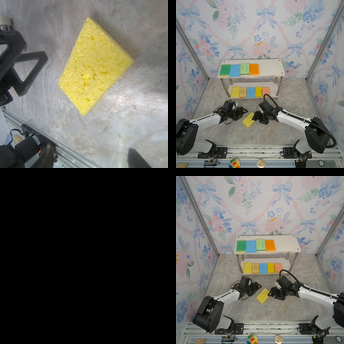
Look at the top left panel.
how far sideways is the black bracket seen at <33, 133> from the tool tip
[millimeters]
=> Left by 195 mm
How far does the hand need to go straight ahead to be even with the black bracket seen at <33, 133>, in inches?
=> Approx. 9.1 in
